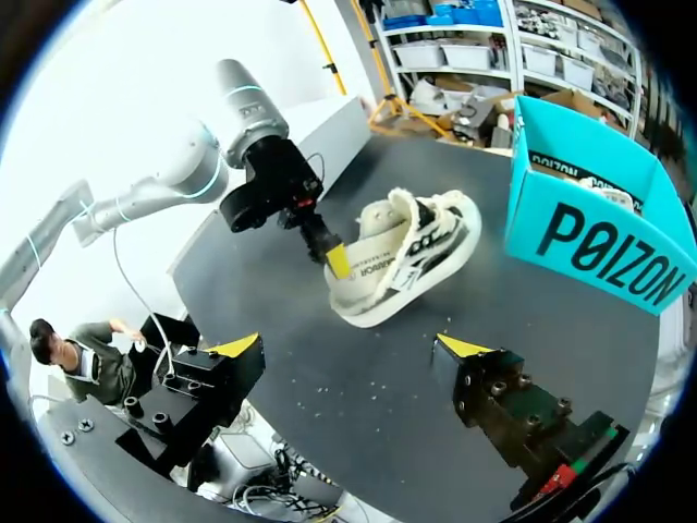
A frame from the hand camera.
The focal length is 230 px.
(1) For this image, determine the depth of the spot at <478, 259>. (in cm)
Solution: 30.5
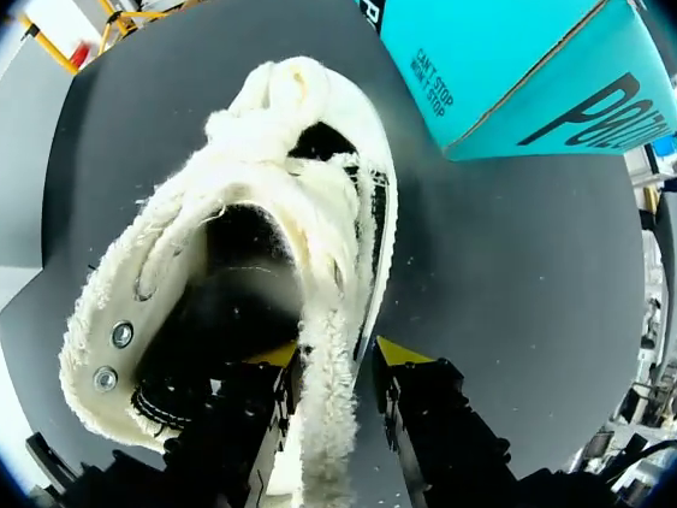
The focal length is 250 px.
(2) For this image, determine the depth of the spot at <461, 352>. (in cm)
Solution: 14.2
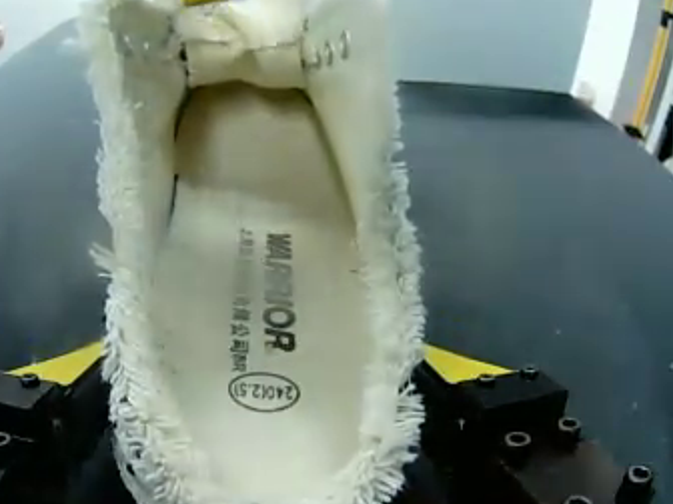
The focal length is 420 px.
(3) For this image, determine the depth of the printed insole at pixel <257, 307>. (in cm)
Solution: 11.9
